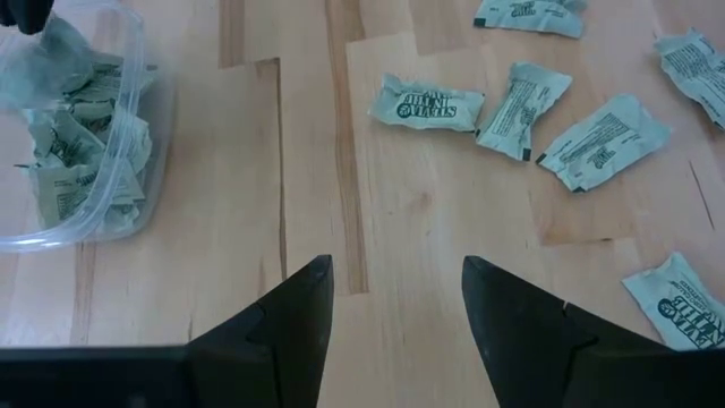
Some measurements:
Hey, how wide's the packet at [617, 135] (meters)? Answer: 0.032 m or so.
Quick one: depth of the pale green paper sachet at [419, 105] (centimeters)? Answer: Its depth is about 20.5 cm.
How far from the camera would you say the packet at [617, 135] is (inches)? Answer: Looks like 7.3 in.
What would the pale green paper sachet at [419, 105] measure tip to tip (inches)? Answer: Roughly 2.2 in.
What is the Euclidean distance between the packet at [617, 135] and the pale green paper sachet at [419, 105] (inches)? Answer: My estimate is 4.0 in.
